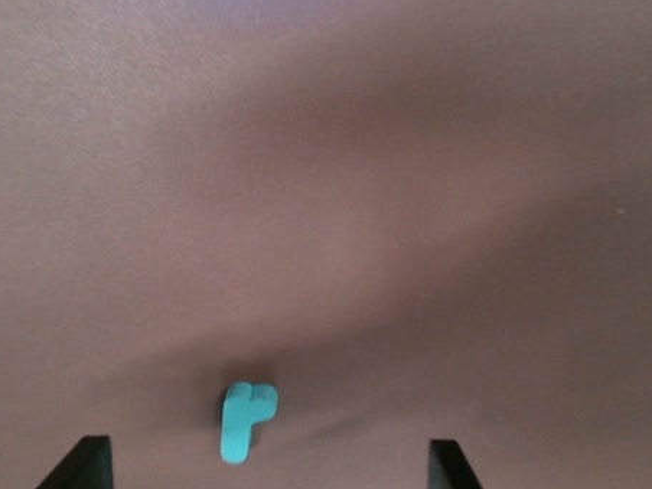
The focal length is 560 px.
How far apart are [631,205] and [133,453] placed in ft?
0.57

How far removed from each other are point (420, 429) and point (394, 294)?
0.05 meters

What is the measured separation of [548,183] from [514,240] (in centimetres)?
1.9

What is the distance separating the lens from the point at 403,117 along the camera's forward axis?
0.15 metres

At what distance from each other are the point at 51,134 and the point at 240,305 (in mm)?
72

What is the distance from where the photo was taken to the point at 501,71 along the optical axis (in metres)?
0.15

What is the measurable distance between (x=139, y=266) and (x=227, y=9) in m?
0.08

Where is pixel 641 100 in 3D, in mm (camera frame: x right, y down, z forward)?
(86, -39, 154)

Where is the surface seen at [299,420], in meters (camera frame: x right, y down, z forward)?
(-0.009, 0.057, 0.181)

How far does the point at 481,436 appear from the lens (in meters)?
0.18

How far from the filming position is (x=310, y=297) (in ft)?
0.55

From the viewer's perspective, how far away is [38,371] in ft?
0.57

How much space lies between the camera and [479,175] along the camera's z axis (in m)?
0.16

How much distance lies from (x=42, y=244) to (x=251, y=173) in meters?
0.07

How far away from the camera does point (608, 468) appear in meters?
0.19

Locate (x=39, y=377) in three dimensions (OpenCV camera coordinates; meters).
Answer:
(-0.092, 0.043, 0.176)

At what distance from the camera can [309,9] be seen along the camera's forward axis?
5.73 inches

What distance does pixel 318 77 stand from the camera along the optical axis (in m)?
0.15
